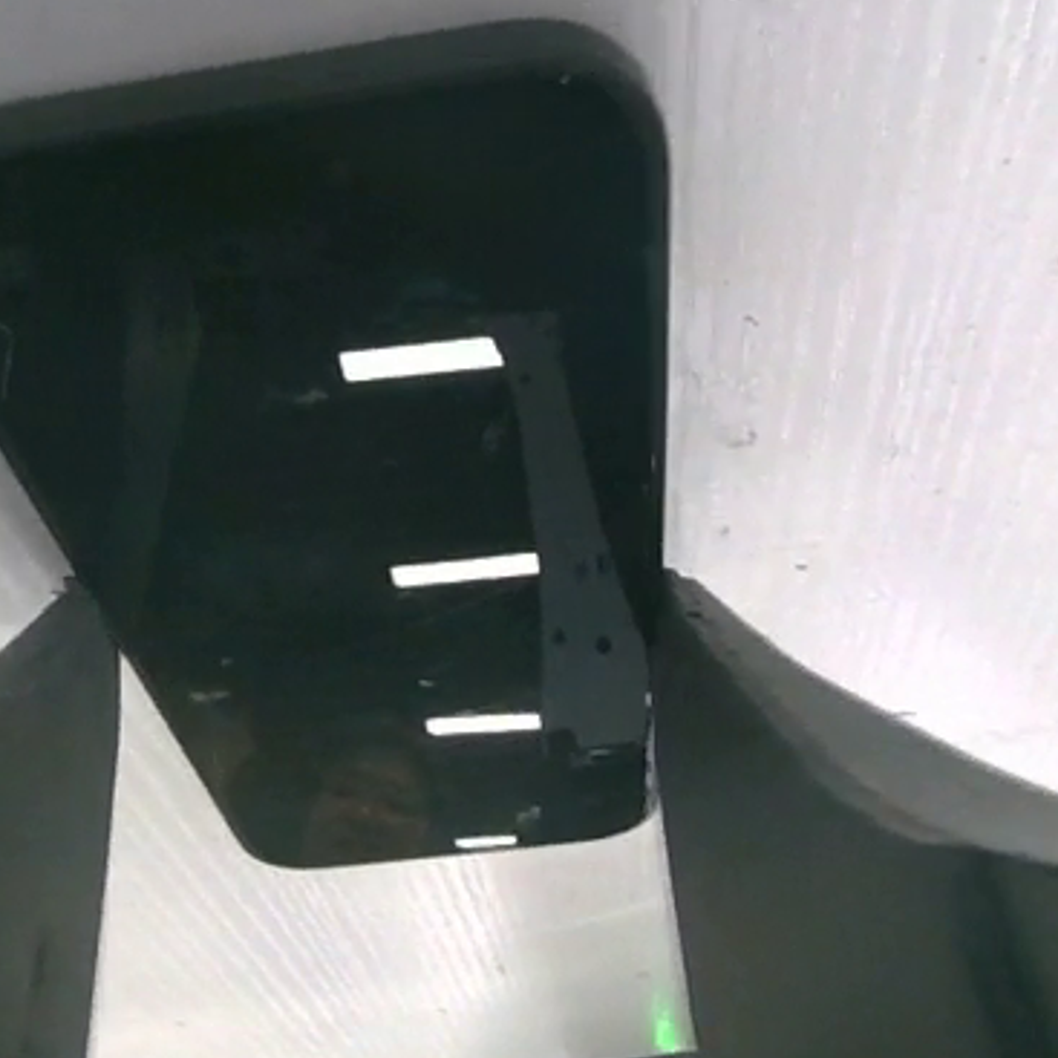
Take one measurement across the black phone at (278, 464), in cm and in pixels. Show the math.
Real size ≈ 7.0 cm
Edge pixels: (29, 494), (665, 419)
Apparent size = √((665 - 29)² + (494 - 419)²) = 640 px
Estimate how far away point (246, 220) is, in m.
0.101
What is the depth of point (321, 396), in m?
0.116
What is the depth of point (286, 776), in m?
0.170
